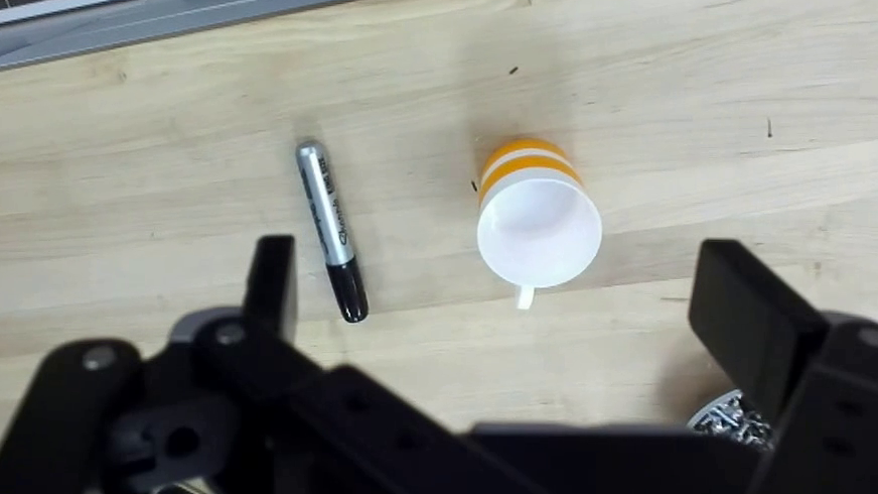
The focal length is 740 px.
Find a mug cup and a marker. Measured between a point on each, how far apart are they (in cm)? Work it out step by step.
Mug cup: pixel (539, 227), depth ≈ 44.3 cm
Marker: pixel (326, 223), depth ≈ 52.5 cm
Difference across the image ≈ 13.1 cm
Depth difference = 52.5 − 44.3 = 8.2 cm
Straight-line distance = √(difference across the image² + depth difference²) = √(13.1² + 8.2²) = 15.5 cm
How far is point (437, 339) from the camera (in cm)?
57.7
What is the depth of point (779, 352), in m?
0.129
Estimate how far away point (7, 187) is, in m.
0.572
